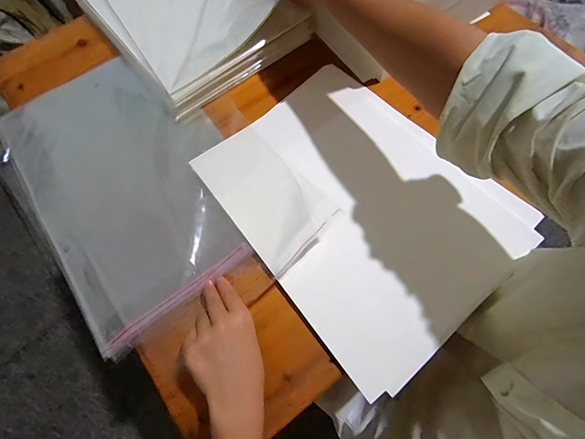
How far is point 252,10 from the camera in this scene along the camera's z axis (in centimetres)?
50.0

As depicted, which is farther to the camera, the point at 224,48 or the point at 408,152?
the point at 224,48

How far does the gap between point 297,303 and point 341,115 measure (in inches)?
11.04

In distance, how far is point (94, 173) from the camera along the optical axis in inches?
19.13

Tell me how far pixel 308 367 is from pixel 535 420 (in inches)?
8.06

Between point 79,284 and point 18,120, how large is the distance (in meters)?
0.327

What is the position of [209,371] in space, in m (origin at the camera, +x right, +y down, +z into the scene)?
(-0.075, 0.138, 0.287)

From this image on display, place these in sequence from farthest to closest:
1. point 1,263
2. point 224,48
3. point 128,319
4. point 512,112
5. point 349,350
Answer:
point 1,263 > point 224,48 > point 128,319 > point 349,350 > point 512,112

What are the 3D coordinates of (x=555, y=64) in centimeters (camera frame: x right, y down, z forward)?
(18.8, -11.1, 22.6)

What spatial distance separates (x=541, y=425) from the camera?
0.750 ft

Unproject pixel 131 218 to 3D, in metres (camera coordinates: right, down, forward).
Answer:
(-0.234, -0.001, 0.456)

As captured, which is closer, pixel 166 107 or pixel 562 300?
pixel 562 300

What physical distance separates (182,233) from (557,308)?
41.4 centimetres

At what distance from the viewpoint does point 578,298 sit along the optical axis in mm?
243

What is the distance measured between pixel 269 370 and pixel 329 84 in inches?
16.15

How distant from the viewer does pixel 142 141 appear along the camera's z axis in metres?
0.492

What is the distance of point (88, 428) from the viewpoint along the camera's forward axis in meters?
1.021

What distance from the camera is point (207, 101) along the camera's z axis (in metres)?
0.501

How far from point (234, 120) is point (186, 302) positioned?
27.0cm

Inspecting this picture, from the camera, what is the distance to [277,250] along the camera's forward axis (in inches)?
15.64

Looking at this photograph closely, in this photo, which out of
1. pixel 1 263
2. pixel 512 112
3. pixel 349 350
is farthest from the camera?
pixel 1 263

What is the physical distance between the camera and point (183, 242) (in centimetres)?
43.1

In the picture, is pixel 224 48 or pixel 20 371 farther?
pixel 20 371
